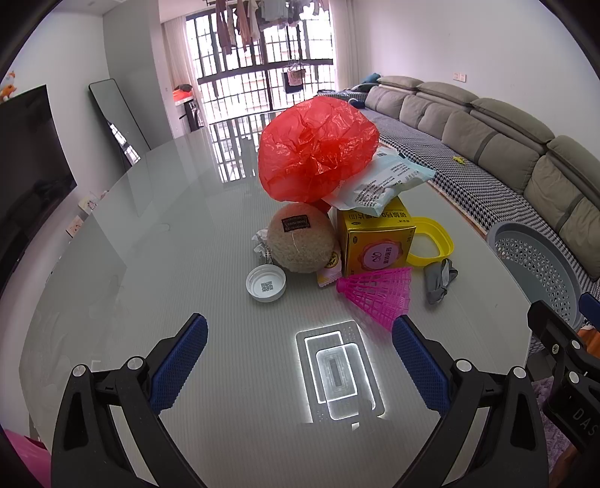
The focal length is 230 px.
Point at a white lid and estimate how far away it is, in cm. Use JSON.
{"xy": [265, 282], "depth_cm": 23.4}
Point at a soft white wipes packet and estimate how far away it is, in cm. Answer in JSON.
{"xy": [390, 173], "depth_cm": 20.3}
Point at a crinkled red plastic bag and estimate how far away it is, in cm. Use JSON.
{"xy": [321, 141], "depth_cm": 17.8}
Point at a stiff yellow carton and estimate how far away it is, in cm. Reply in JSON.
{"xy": [374, 243], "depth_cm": 20.8}
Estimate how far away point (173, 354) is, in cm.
7.1
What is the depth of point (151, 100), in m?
1.44
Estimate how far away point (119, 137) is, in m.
1.32
